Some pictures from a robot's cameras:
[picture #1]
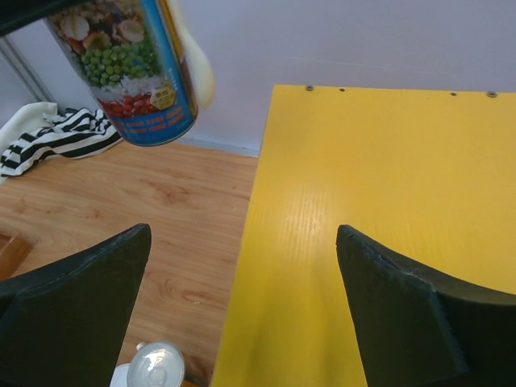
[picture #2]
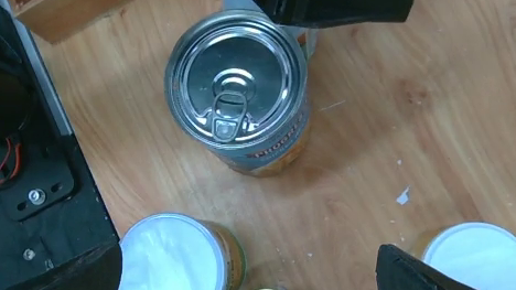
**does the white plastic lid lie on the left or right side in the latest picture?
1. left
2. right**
1. left

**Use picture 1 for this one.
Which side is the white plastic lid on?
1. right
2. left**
2. left

